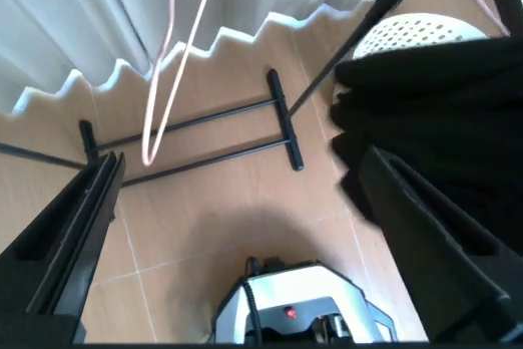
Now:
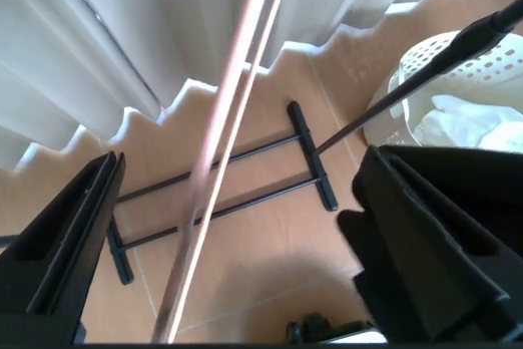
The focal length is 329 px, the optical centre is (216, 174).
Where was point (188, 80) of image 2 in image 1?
[179, 43]
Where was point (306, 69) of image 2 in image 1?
[287, 41]
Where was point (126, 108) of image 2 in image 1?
[118, 60]
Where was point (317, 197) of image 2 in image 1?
[285, 156]
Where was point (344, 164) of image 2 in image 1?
[311, 128]
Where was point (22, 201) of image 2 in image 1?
[14, 140]
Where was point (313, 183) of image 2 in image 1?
[283, 143]
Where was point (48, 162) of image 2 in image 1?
[42, 106]
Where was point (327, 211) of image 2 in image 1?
[293, 170]
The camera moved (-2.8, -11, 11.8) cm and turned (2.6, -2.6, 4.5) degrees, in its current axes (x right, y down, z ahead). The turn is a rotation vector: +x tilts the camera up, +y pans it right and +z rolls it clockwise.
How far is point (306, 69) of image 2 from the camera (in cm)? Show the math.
Same point in image 1: (287, 41)
Lens distortion: small
Corrected for the turn = (287, 41) rotated by (-2.6, 2.6, -4.5) degrees = (291, 51)
Disparity in y = 51 - 69 = -18 px
Pixels from centre = 51 - 174 = -123 px
Depth = (focal length * move down - pixels from centre * move ahead) / disparity = (329 * (-11) - (-123) * 11.8) / (-18) = (-3619 - (-1451.4)) / (-18) = -2167.6 / (-18) = 120.4 cm
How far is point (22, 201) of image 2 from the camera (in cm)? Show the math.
Same point in image 1: (14, 140)
Lens distortion: small
Corrected for the turn = (14, 140) rotated by (-2.6, 2.6, -4.5) degrees = (33, 171)
Disparity in y = 171 - 201 = -30 px
Pixels from centre = 171 - 174 = -3 px
Depth = (focal length * move down - pixels from centre * move ahead) / disparity = (329 * (-11) - (-3) * 11.8) / (-30) = (-3619 - (-35.4)) / (-30) = -3583.6 / (-30) = 119.5 cm
